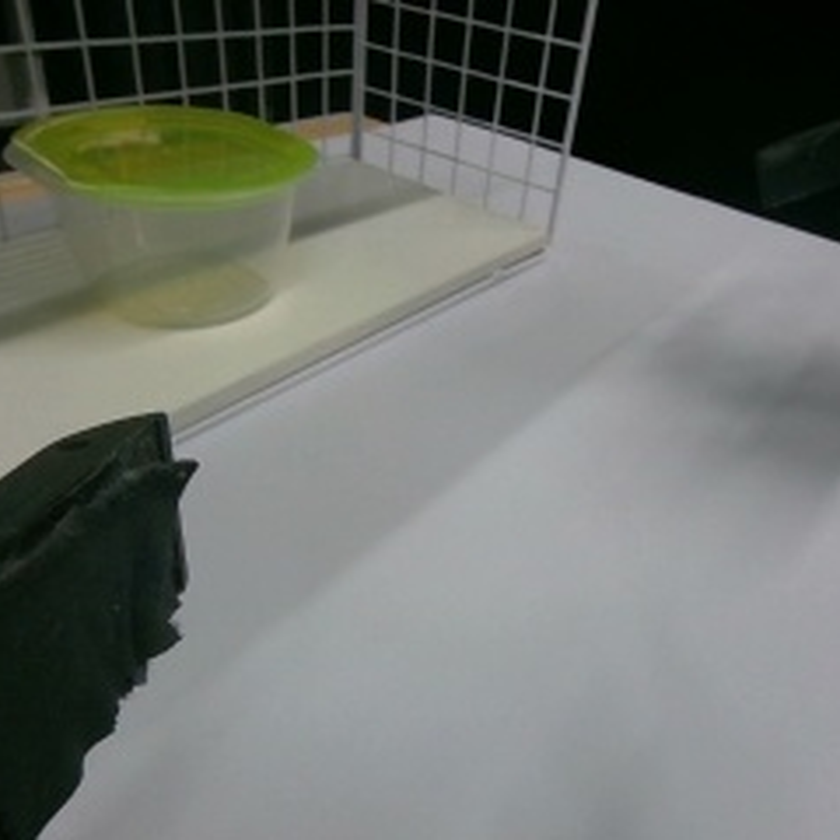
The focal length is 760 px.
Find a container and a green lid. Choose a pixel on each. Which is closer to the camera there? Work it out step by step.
Container: at (176, 253), depth ≈ 27.7 cm
Green lid: at (152, 152), depth ≈ 31.5 cm
Depths: 27.7 < 31.5
Answer: container
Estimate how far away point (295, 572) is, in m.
0.227
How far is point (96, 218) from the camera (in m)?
0.264
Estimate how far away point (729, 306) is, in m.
0.430
